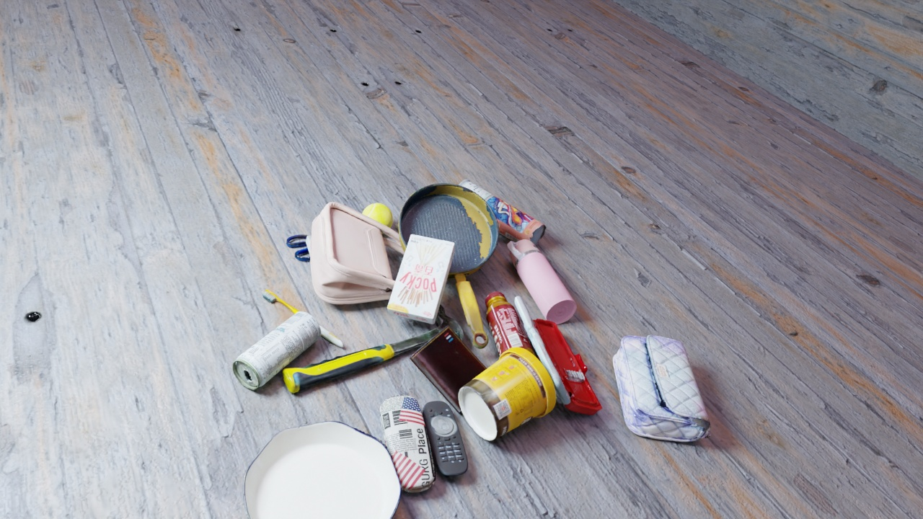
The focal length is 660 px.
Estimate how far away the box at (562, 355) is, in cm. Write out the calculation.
Opposite edges: (520, 296), (573, 412)
Real span across the line of sight ≈ 21.7 cm
Span in the image = √((573 − 520)² + (412 − 296)²) = 128 px
Depth = focal length × real span / span in the image = 660 × 21.7 / 128 = 111.9 cm
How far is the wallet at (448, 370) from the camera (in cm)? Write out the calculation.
Opposite edges: (411, 355), (460, 411)
Real span across the line of sight ≈ 12.3 cm
Span in the image = √((460 − 411)² + (411 − 355)²) = 74 px
Depth = focal length × real span / span in the image = 660 × 12.3 / 74 = 109.7 cm
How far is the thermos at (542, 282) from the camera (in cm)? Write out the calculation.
Opposite edges: (516, 241), (567, 321)
Real span across the line of sight ≈ 18.9 cm
Span in the image = √((567 − 516)² + (321 − 241)²) = 95 px
Depth = focal length × real span / span in the image = 660 × 18.9 / 95 = 131.3 cm
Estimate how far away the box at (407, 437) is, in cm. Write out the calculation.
Opposite edges: (397, 396), (417, 492)
Real span across the line of sight ≈ 14.5 cm
Span in the image = √((417 − 397)² + (492 − 396)²) = 98 px
Depth = focal length × real span / span in the image = 660 × 14.5 / 98 = 97.7 cm
